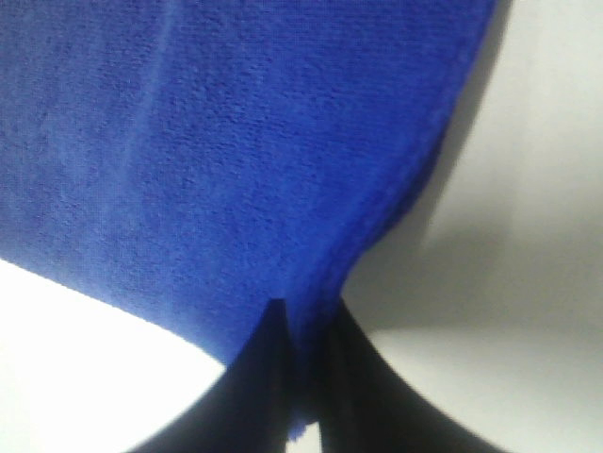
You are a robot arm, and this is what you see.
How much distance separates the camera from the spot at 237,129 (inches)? About 5.0in from the camera.
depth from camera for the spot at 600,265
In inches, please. Its depth is about 3.9in.
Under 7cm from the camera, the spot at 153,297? no
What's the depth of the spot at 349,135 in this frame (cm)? 11.3cm from the camera.
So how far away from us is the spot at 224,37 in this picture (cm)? Close to 12.0cm.
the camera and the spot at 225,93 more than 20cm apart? no
